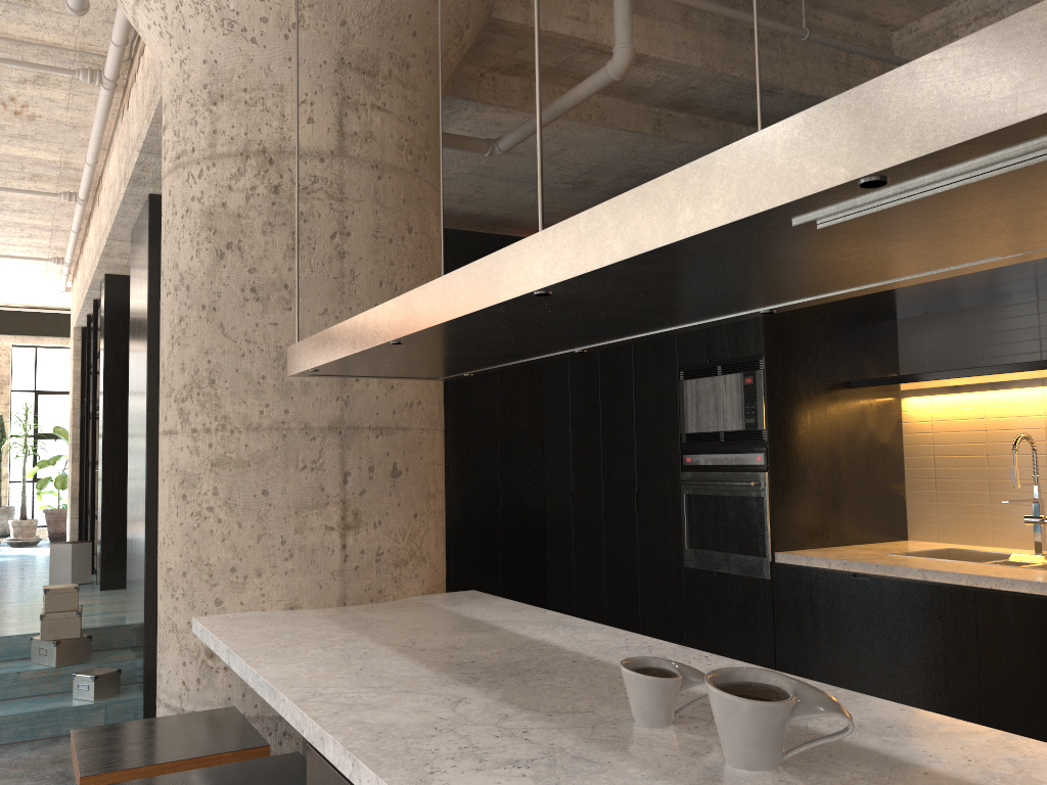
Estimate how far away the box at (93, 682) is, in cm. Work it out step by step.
Edge pixels: (72, 684), (120, 684)
Actual span ≈ 26.9 cm
Apparent span = 120 - 72 = 48 px
Focal length ≈ 910 px
Distance from the camera = focal length * actual span / apparent span = 910 * 26.9 / 48 = 510.0 cm
